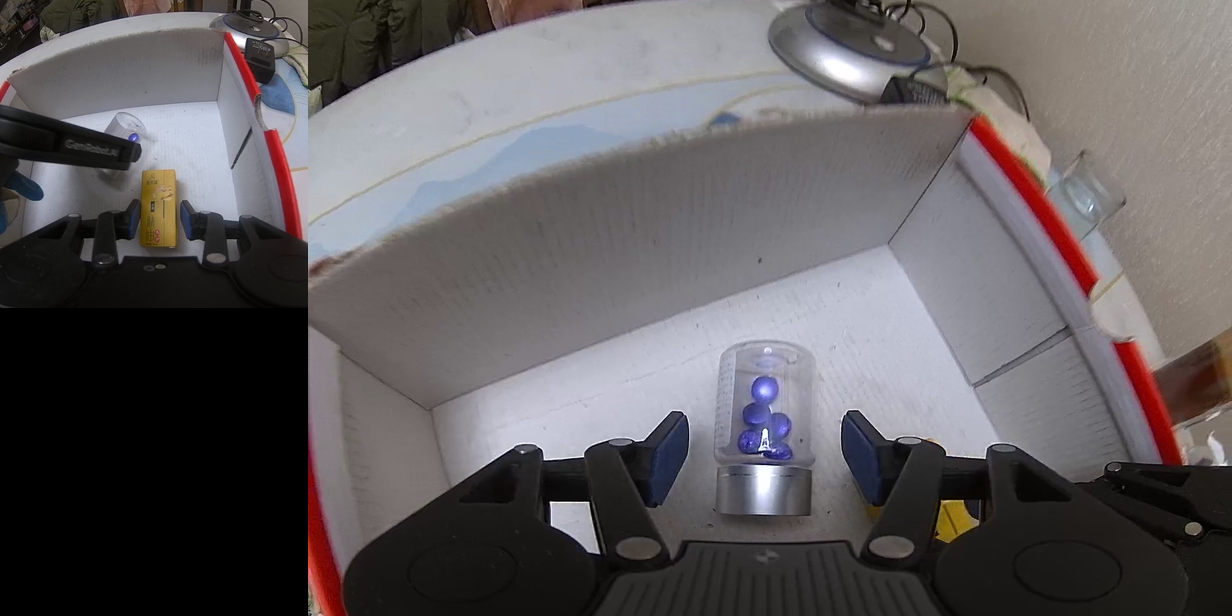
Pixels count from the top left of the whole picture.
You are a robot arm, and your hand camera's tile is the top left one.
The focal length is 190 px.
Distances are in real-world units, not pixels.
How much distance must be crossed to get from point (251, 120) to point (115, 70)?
157mm

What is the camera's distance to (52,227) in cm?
7.6

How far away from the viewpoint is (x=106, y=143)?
0.104 m

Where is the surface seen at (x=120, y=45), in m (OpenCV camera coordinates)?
(-0.037, -0.114, 0.174)

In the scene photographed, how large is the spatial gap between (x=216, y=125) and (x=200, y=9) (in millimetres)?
934

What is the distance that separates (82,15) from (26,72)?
109.1cm

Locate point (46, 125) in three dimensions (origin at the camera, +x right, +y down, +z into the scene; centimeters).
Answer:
(-4.6, -1.2, 7.1)

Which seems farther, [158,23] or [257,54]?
[158,23]

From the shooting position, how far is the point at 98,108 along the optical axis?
258mm

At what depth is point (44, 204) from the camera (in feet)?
0.701

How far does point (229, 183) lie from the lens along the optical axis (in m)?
0.192

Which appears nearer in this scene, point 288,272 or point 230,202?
point 288,272

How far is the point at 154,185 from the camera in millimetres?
171

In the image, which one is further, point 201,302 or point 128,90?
point 128,90

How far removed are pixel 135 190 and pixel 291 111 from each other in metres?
0.247

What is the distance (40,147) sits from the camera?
70mm

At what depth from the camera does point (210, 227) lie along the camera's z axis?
0.265 ft
